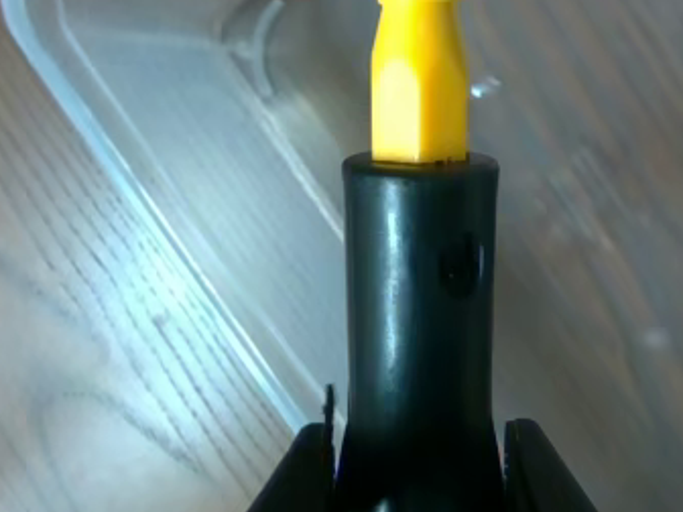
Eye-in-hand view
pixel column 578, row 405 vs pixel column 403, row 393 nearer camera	Pixel column 403, row 393.
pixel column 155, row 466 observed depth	0.32 m.
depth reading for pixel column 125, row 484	0.33 m.
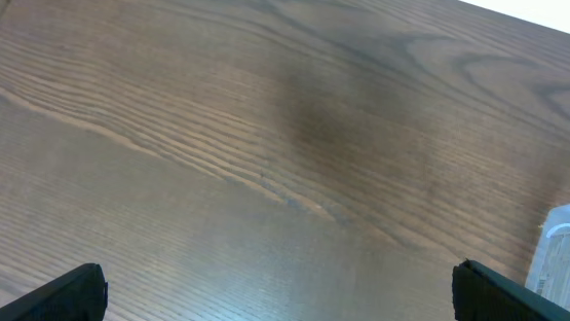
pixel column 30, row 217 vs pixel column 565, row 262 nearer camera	Pixel column 565, row 262.
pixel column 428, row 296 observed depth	0.36 m.
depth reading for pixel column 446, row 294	0.09 m.
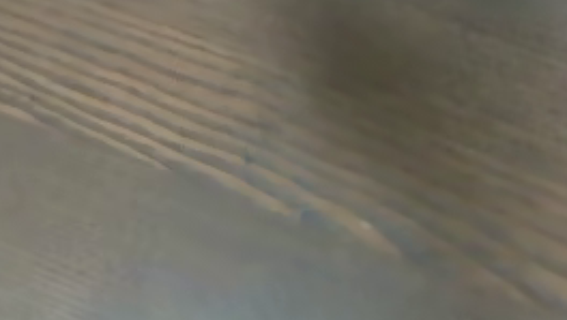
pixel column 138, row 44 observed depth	0.42 m.
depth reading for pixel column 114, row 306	0.38 m.
